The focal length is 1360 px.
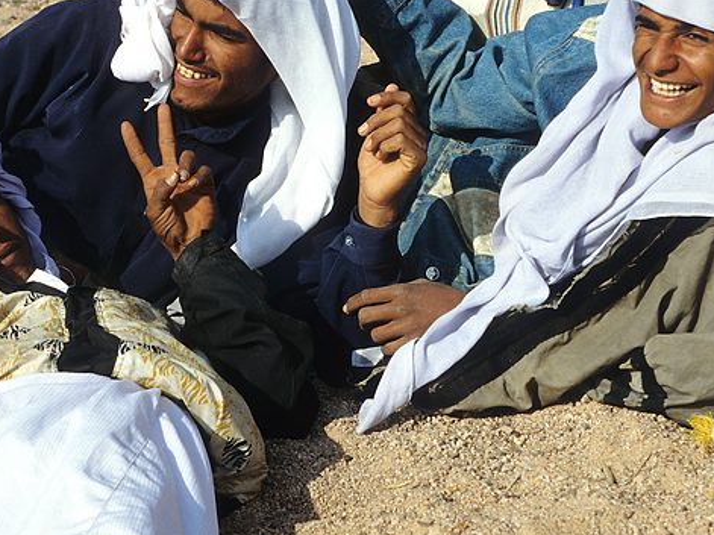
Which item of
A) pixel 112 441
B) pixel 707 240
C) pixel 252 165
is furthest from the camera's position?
pixel 252 165

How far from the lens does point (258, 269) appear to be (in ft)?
12.7

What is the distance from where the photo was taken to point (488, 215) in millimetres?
3854

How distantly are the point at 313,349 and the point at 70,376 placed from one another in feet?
2.34

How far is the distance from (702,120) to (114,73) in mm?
1612

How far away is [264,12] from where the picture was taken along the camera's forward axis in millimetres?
3674

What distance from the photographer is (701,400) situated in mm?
3370

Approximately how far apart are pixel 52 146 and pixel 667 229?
174 cm

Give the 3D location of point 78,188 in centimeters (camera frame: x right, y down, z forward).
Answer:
(-80, -23, 389)

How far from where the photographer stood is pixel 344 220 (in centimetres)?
398

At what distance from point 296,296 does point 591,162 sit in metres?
0.89

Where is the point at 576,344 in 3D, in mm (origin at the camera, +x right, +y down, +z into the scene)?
(568, 199, 3547)

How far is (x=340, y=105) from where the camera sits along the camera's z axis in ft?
12.5

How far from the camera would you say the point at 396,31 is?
4088mm

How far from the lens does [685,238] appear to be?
134 inches

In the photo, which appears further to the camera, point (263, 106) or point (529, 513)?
point (263, 106)

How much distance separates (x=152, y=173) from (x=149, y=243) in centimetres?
47

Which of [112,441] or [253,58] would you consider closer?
[112,441]

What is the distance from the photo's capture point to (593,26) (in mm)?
3828

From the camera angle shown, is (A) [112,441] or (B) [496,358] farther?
(B) [496,358]

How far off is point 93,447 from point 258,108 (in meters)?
1.49

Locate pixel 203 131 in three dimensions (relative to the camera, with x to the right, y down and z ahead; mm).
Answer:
(-439, -391, 3878)

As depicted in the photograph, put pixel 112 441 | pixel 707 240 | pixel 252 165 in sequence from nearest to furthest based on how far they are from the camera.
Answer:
pixel 112 441 < pixel 707 240 < pixel 252 165
